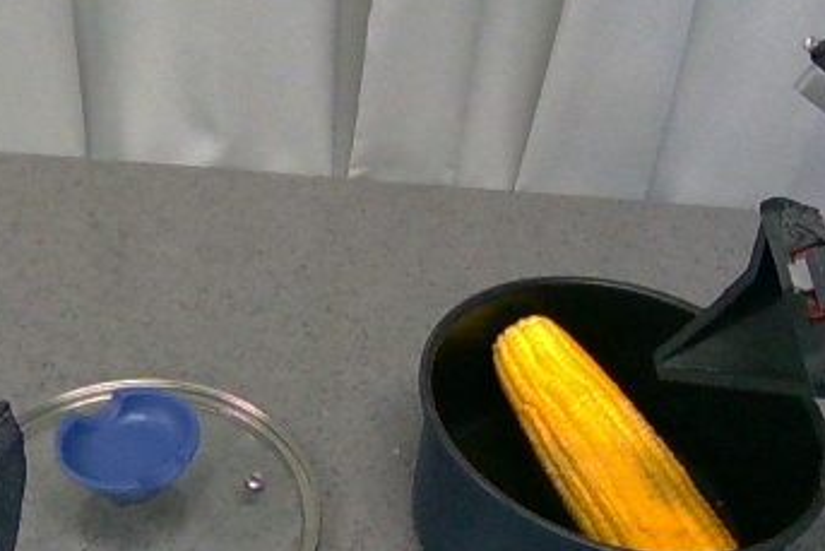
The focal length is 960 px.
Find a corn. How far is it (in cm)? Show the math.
Location: (631, 499)
Endpoints: (555, 485), (645, 421)
Span in pixels = √((645 − 555)² + (485 − 421)²) = 110 px
Real span ≈ 4.8 cm
Distance from the camera = focal length × real span / span in pixels = 960 × 4.8 / 110 = 41.9 cm
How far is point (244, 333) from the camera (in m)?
0.563
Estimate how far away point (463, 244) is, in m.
0.661
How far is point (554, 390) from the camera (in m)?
0.429
